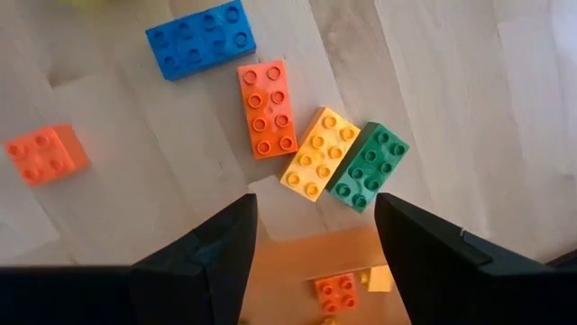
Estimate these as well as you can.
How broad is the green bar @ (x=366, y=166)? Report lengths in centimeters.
about 3.5 centimeters
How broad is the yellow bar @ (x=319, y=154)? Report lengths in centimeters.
about 3.1 centimeters
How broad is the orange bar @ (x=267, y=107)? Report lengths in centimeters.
about 3.2 centimeters
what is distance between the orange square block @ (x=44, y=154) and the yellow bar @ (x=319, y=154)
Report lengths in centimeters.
about 18.0 centimeters
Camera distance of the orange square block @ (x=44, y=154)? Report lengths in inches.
about 7.3 inches
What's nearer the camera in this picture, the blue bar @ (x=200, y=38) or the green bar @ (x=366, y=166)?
the blue bar
